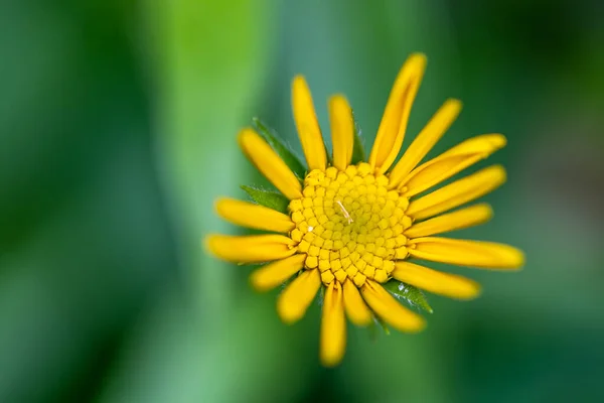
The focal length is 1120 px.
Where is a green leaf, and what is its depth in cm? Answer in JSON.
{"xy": [280, 147], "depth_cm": 14.4}
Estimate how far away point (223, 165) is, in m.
0.178
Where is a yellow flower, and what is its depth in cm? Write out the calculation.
Position in the image: (364, 215)
Opposite edges: (219, 257), (503, 145)
Size in the image = √((503 − 219)² + (257 − 145)²) = 305 px
Physical size ≈ 3.8 cm
Distance = focal length × physical size / size in the image = 1120 × 3.8 / 305 = 14.0 cm
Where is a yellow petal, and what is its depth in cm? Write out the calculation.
Position in the image: (397, 114)
Opposite edges: (376, 172), (418, 53)
Size in the image = √((418 − 376)² + (172 − 53)²) = 126 px
Physical size ≈ 1.6 cm
Distance = focal length × physical size / size in the image = 1120 × 1.6 / 126 = 14.2 cm
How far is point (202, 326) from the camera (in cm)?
18.6
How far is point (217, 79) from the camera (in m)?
0.182
